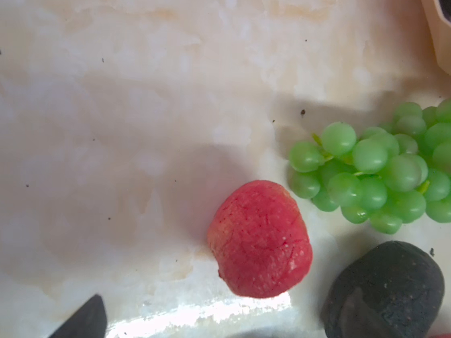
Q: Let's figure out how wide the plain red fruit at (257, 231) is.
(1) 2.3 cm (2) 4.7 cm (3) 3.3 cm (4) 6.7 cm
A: (2) 4.7 cm
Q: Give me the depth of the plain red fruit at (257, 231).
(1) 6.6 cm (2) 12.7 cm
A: (2) 12.7 cm
